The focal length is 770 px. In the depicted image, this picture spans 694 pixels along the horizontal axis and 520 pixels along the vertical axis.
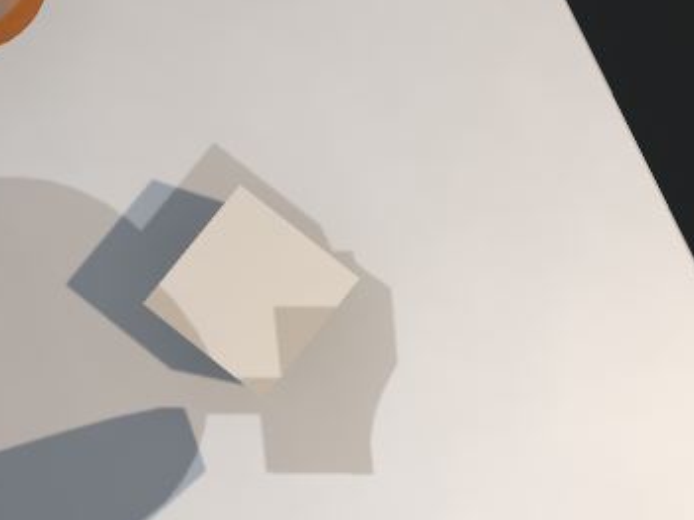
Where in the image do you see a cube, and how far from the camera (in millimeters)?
[252, 291], 225 millimeters

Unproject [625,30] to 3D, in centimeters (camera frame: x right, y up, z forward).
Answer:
(30.1, 24.8, 84.5)

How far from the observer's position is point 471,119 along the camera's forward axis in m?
0.281

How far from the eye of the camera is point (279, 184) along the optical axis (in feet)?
0.901

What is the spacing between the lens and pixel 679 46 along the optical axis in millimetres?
769

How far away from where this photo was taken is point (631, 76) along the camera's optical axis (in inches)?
34.31

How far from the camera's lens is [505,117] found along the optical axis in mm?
281

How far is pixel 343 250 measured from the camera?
0.273 meters

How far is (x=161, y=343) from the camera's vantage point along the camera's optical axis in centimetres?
26.6

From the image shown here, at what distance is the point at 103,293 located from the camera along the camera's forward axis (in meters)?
0.267

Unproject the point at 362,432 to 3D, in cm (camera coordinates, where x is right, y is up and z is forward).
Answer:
(0.5, -6.0, 26.6)
